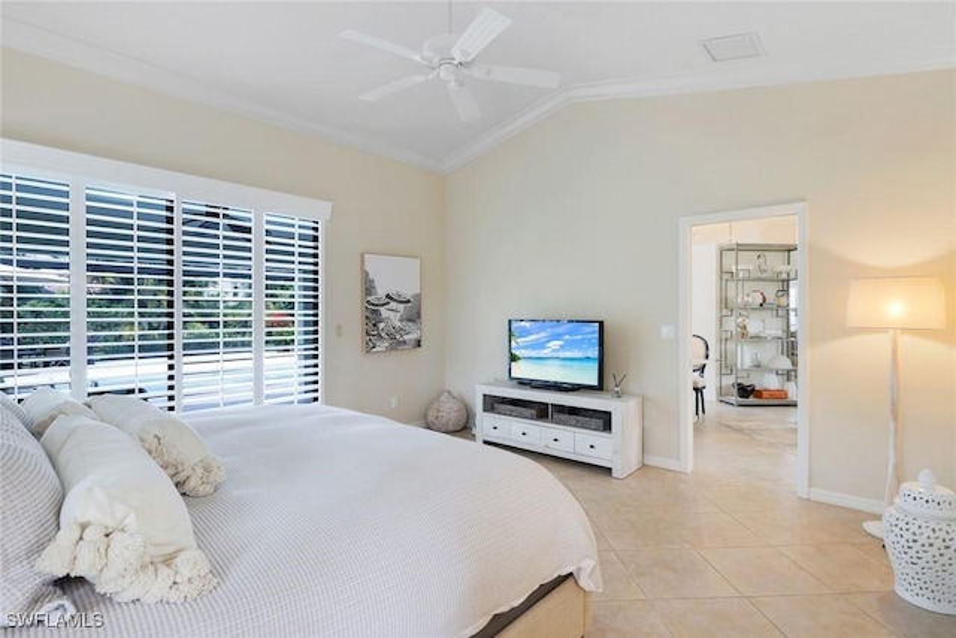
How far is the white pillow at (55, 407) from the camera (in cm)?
166.1
